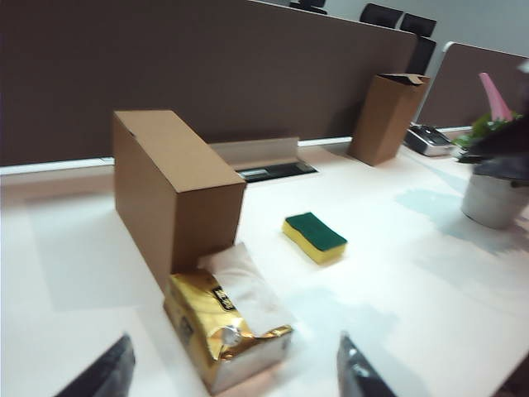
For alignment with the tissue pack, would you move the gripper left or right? left
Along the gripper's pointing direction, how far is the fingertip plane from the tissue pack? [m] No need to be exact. 0.22 metres
